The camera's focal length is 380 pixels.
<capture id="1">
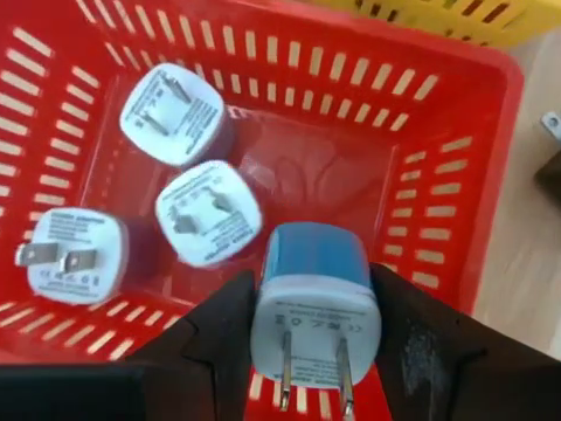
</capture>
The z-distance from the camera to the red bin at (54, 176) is 14 centimetres.
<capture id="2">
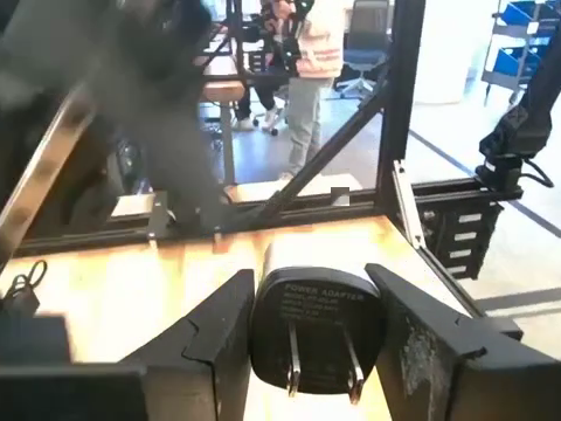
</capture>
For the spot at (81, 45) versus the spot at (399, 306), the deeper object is the spot at (81, 45).
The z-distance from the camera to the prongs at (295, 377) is 8 centimetres.
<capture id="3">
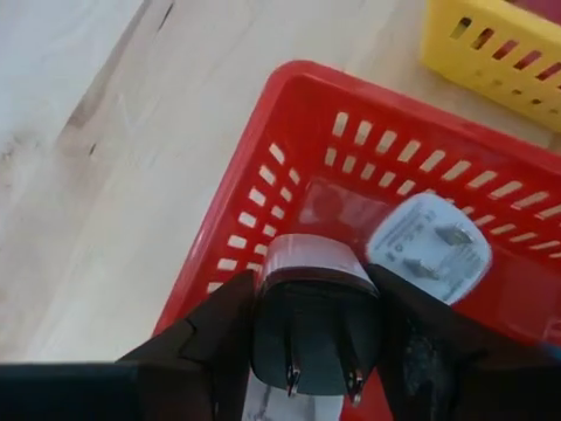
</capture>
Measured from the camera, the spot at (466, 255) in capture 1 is 10 centimetres away.
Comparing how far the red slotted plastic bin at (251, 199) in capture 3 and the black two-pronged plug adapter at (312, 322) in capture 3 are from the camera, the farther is the red slotted plastic bin.
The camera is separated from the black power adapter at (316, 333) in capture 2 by 8 centimetres.
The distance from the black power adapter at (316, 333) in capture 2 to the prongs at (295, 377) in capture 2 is 1 centimetre.
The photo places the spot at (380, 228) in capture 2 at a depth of 67 centimetres.
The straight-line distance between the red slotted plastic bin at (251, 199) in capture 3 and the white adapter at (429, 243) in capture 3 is 5 centimetres.
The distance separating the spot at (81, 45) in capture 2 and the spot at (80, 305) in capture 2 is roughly 49 centimetres.
